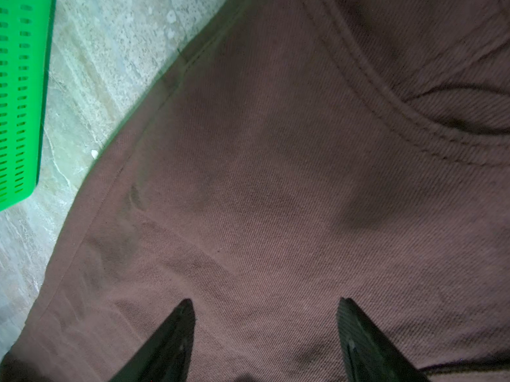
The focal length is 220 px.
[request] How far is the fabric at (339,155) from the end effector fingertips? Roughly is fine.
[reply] ~8 centimeters
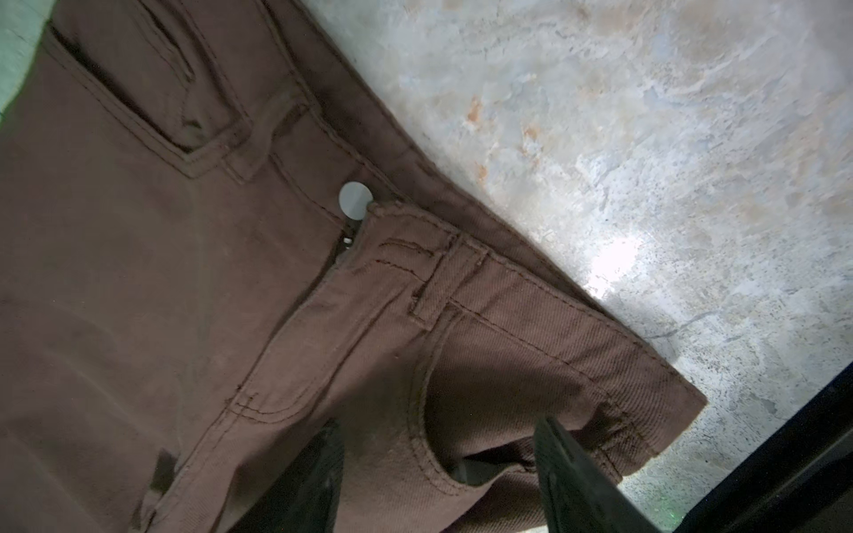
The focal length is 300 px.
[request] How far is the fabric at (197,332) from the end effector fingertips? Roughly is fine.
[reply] ~17 centimeters
